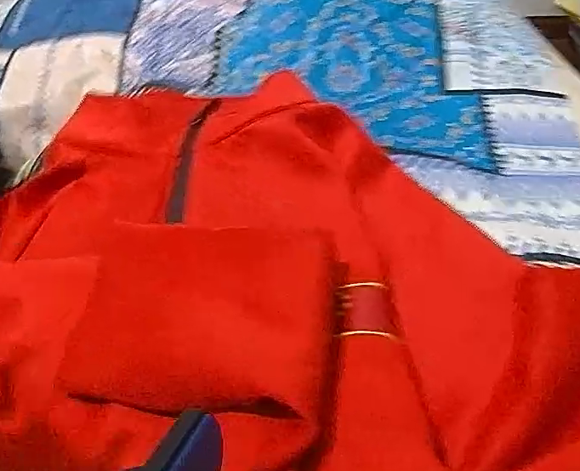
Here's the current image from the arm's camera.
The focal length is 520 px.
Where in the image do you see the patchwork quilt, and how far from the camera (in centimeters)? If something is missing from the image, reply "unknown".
(335, 42), 48.6 centimetres
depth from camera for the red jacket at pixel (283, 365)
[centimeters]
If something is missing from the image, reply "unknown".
22.2 centimetres
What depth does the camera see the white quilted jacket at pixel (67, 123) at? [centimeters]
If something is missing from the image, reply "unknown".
unknown
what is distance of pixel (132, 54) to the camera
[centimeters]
60.4 centimetres
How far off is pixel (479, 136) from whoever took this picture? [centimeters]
41.1 centimetres
